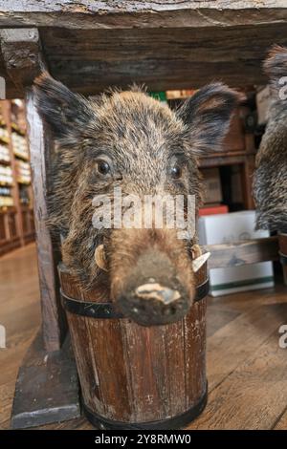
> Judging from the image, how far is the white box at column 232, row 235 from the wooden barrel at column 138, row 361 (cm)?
120.7 cm
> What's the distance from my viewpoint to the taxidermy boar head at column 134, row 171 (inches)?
47.6 in
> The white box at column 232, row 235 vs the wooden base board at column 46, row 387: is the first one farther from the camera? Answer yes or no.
Yes
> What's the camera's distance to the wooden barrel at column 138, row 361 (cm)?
125.7 cm
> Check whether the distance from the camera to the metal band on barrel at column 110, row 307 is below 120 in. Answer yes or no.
Yes
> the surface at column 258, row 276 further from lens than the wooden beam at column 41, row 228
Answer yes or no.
Yes
